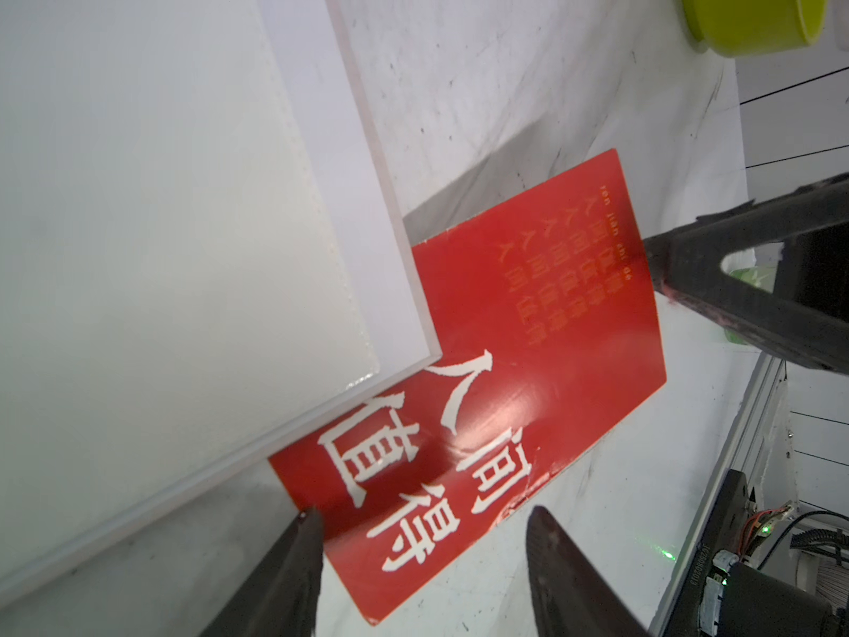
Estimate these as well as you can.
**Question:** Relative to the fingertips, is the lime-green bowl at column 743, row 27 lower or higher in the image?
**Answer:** higher

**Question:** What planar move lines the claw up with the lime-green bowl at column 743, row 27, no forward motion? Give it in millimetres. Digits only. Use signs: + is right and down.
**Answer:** [188, -135]

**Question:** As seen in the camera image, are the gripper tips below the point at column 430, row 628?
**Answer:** no

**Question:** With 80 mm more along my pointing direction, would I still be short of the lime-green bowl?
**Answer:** yes

